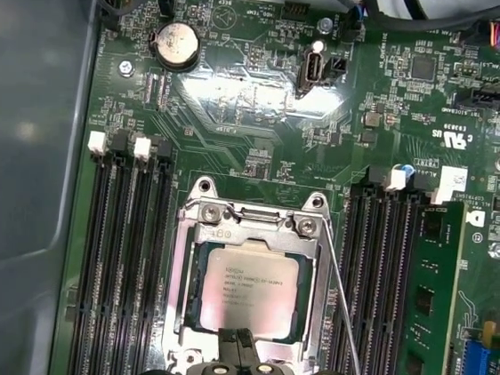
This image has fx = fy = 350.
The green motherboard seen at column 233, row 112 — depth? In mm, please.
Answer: 174mm from the camera.
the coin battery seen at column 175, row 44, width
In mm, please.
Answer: The coin battery seen at column 175, row 44: about 22mm.
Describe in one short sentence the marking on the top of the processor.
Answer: The processor has several lines of small text on its metal surface.
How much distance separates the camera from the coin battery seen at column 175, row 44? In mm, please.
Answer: I'd estimate 168mm.
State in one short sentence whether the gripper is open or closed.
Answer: The gripper looks closed, with its dark tips close together.
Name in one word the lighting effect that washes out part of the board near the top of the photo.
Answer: Glare
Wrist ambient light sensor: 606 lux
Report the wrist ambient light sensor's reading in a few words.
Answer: 606 lux
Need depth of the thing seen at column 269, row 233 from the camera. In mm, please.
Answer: Close to 165mm.
